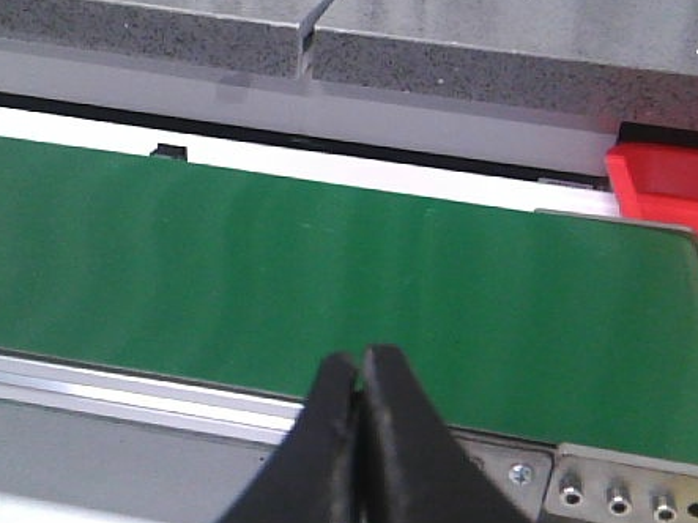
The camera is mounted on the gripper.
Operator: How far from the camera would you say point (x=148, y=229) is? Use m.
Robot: 0.338 m
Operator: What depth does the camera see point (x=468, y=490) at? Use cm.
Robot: 7.8 cm
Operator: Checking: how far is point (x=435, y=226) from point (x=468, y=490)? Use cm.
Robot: 28.4 cm
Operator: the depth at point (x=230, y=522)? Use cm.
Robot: 7.4 cm
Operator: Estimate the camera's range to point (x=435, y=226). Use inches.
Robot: 14.1 in
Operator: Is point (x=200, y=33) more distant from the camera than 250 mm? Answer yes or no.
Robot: yes
